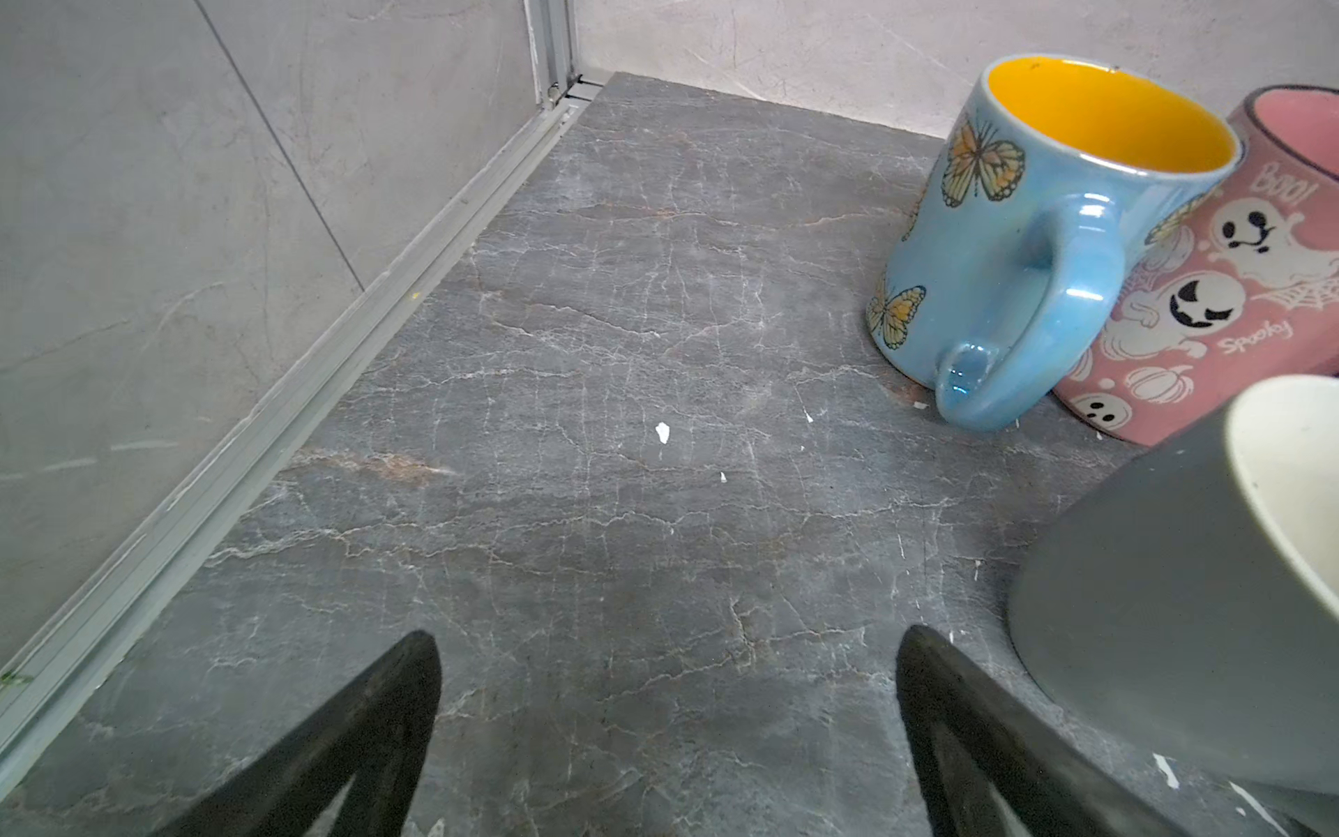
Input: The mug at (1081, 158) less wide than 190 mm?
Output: yes
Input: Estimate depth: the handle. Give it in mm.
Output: 167 mm
